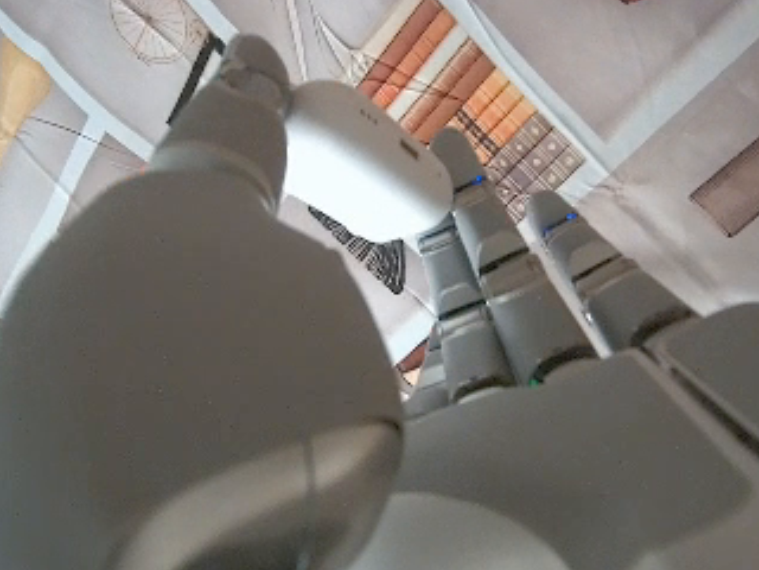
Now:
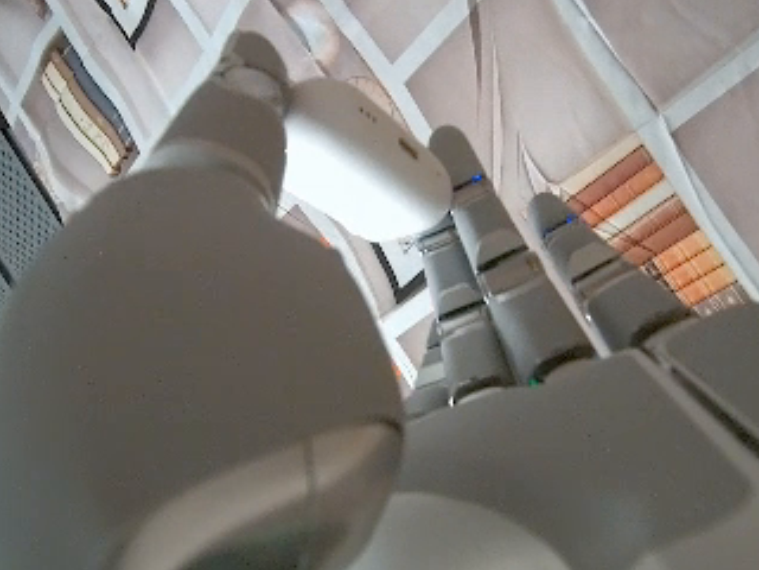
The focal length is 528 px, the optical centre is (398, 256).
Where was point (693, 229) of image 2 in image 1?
[491, 68]
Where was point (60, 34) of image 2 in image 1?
out of view
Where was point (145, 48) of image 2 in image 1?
out of view
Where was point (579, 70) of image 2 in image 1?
out of view
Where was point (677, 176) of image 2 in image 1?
[466, 18]
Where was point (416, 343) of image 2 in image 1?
hidden
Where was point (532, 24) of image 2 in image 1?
out of view
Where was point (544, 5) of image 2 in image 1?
out of view
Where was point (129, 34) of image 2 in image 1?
out of view
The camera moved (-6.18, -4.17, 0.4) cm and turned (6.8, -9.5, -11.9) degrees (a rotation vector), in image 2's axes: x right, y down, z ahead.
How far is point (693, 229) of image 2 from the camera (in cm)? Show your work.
Match in image 1: (491, 68)
Lens distortion: small, but non-square pixels can throw off triangulation
Depth ≈ 39.6 cm
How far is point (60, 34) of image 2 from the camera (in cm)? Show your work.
Match in image 1: out of view, so can't triangulate
Depth ≈ 64.4 cm
